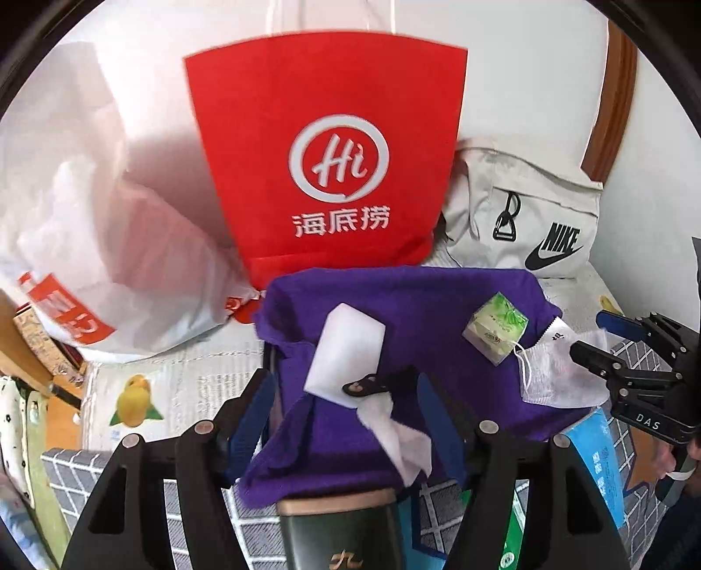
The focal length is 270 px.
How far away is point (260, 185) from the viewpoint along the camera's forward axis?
21.1 centimetres

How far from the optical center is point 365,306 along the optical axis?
0.972 feet

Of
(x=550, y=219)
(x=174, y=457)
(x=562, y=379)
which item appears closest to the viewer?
(x=174, y=457)

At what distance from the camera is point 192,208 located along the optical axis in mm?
308

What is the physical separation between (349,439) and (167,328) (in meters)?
0.204

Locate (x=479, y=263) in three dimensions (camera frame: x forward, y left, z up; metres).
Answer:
(0.318, -0.173, 0.054)

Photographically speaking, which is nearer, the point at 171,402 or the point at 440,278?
the point at 171,402

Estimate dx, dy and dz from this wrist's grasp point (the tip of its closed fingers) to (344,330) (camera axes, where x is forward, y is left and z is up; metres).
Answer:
(0.102, 0.001, 0.013)

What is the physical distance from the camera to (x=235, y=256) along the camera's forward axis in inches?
11.86

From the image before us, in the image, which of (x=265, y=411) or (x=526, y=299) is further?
(x=526, y=299)

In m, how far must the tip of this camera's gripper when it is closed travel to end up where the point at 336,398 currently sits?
0.091

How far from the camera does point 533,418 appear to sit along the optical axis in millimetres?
215

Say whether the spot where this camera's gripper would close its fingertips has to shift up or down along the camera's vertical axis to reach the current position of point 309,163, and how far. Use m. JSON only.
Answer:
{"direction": "up", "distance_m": 0.153}

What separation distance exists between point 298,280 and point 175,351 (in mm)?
169

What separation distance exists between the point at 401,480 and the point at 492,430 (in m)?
0.124

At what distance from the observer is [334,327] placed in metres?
0.231

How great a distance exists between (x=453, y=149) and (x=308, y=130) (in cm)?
13.6

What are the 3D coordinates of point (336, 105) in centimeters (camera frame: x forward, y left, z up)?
(16.5, 0.8, 15.2)

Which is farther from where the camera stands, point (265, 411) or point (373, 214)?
point (373, 214)

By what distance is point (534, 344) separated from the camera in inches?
10.48

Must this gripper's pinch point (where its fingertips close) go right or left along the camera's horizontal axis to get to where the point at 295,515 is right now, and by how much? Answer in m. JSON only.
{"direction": "left", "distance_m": 0.032}

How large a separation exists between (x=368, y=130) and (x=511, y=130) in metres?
0.326

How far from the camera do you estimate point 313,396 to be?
0.749 feet

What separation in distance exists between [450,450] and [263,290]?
287 mm

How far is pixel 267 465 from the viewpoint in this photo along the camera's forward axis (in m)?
0.162

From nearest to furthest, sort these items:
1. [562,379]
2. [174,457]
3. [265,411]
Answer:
[174,457], [265,411], [562,379]

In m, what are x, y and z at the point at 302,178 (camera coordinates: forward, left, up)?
(0.213, 0.038, 0.109)
